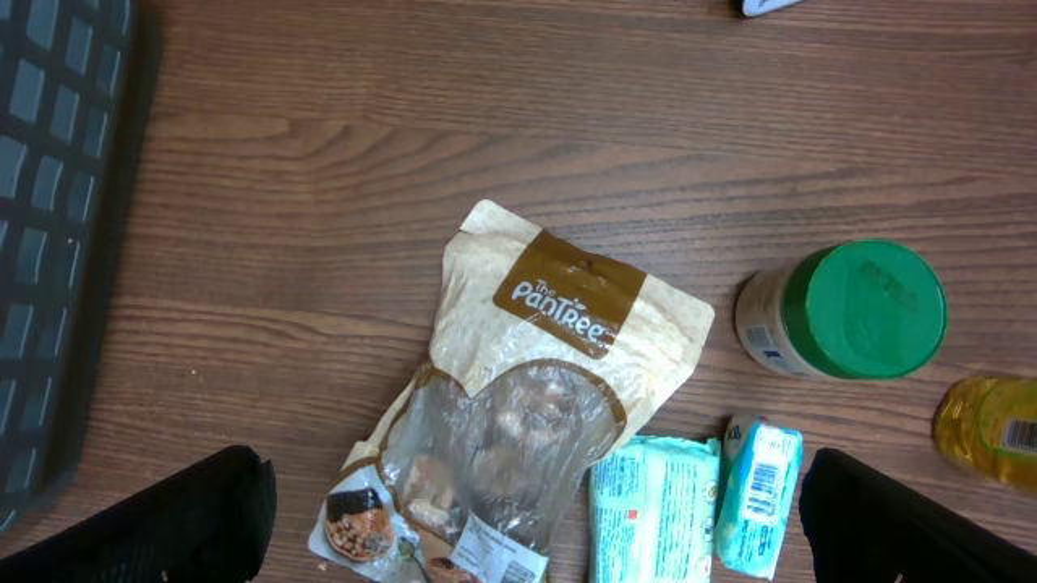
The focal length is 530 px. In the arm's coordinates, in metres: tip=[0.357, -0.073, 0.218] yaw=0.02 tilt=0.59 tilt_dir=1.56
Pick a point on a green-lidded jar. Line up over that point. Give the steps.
Green-lidded jar: pixel (840, 314)
Going straight down, the gripper lands at: (511, 404)
Gap right in the picture ≈ 0.151 m
Gap up in the picture ≈ 0.045 m
Picture right, in the arm's axes = (cos(yaw), sin(yaw)) = (cos(0.02), sin(0.02)) = (1.000, 0.020)
Picture up, in the arm's axes = (-sin(yaw), cos(yaw)) = (-0.020, 1.000)
Move = gap right × picture right + gap up × picture up = 0.151 × (1.000, 0.020) + 0.045 × (-0.020, 1.000) = (0.150, 0.048) m
Target = tip + move = (0.357, -0.073) + (0.150, 0.048) = (0.507, -0.025) m
Distance to move = √(0.150² + 0.048²) = 0.157 m
Already lined up (within 0.02 m)? 0.157 ≥ 0.02, so no
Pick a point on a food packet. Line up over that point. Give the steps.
Food packet: pixel (653, 480)
Going straight down, the gripper lands at: (511, 404)
Gap right in the picture ≈ 0.079 m
Gap up in the picture ≈ -0.041 m
Picture right, in the arm's axes = (cos(yaw), sin(yaw)) = (cos(0.02), sin(0.02)) = (1.000, 0.020)
Picture up, in the arm's axes = (-sin(yaw), cos(yaw)) = (-0.020, 1.000)
Move = gap right × picture right + gap up × picture up = 0.079 × (1.000, 0.020) + (-0.041) × (-0.020, 1.000) = (0.080, -0.039) m
Target = tip + move = (0.357, -0.073) + (0.080, -0.039) = (0.437, -0.112) m
Distance to move = √(0.080² + (-0.039)²) = 0.089 m
Already lined up (within 0.02 m)? 0.089 ≥ 0.02, so no
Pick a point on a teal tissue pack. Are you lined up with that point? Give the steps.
Teal tissue pack: pixel (762, 446)
Going straight down, the gripper lands at: (511, 404)
Gap right in the picture ≈ 0.129 m
Gap up in the picture ≈ -0.020 m
Picture right, in the arm's axes = (cos(yaw), sin(yaw)) = (cos(0.02), sin(0.02)) = (1.000, 0.020)
Picture up, in the arm's axes = (-sin(yaw), cos(yaw)) = (-0.020, 1.000)
Move = gap right × picture right + gap up × picture up = 0.129 × (1.000, 0.020) + (-0.020) × (-0.020, 1.000) = (0.129, -0.017) m
Target = tip + move = (0.357, -0.073) + (0.129, -0.017) = (0.486, -0.090) m
Distance to move = √(0.129² + (-0.017)²) = 0.130 m
Lined up (within 0.02 m)? 0.130 ≥ 0.02, so no
